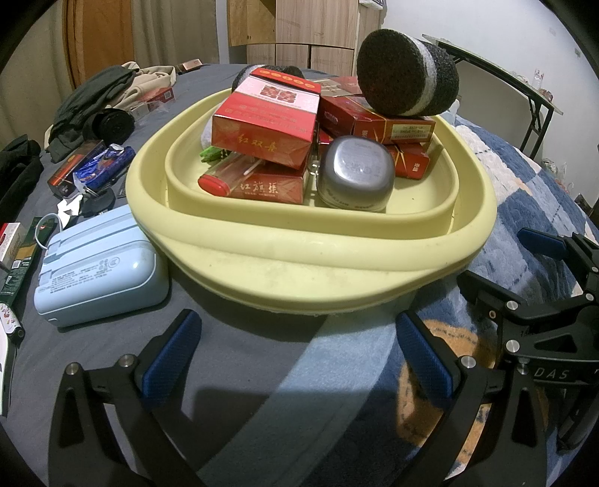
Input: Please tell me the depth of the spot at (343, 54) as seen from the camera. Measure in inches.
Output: around 47.7 in
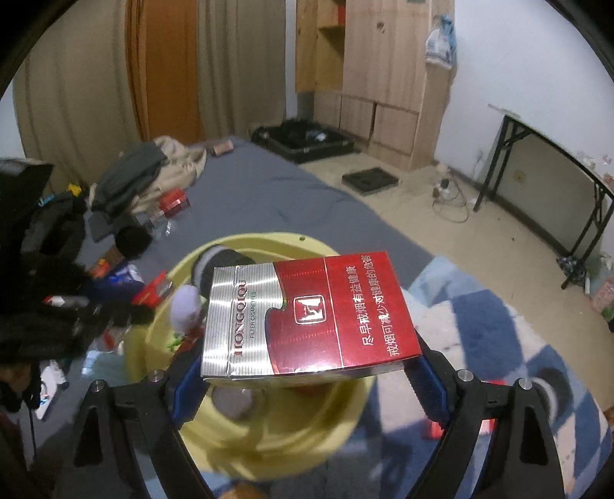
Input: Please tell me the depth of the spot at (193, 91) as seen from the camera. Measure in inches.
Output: around 47.4 in
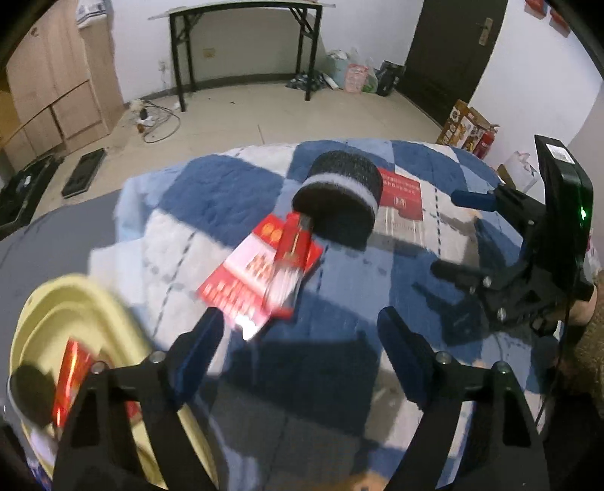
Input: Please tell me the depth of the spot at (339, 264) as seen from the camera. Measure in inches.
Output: around 8.0 in
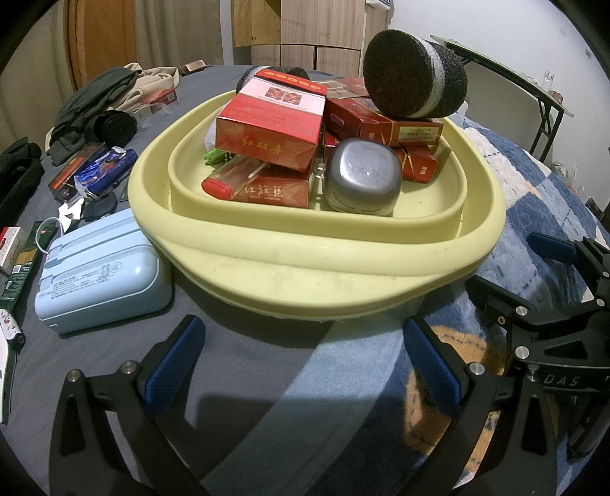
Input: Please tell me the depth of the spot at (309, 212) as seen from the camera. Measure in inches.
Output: around 4.2 in
